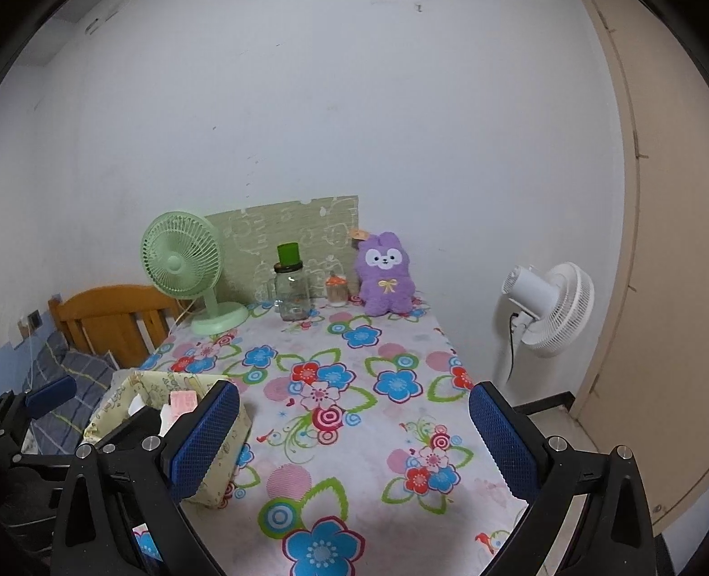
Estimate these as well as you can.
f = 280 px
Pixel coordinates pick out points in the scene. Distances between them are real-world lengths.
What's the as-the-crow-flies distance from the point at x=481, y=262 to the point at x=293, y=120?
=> approx. 68.6 cm
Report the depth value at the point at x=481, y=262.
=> approx. 79.9 cm
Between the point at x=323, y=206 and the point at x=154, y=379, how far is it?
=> approx. 58.4 cm
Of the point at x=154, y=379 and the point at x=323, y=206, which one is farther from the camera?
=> the point at x=323, y=206
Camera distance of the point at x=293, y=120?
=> approx. 64.1 cm
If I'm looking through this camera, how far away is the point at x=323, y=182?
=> approx. 71.0 cm
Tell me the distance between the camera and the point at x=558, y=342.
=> approx. 57.1 cm
